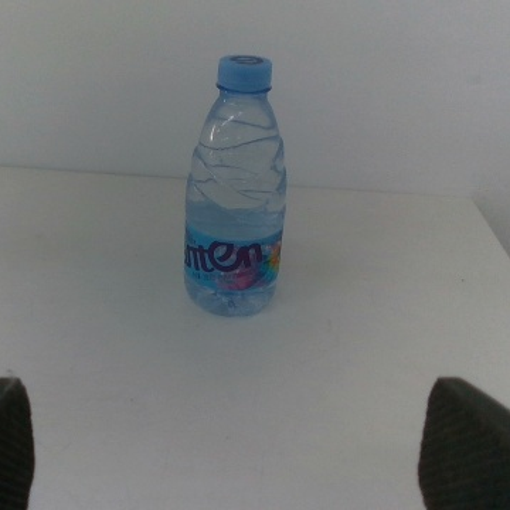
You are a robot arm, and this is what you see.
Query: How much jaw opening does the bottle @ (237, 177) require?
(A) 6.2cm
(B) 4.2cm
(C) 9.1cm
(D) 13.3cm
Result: (A) 6.2cm
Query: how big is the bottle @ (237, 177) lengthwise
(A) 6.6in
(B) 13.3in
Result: (A) 6.6in
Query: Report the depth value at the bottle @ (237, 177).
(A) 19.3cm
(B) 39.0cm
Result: (B) 39.0cm
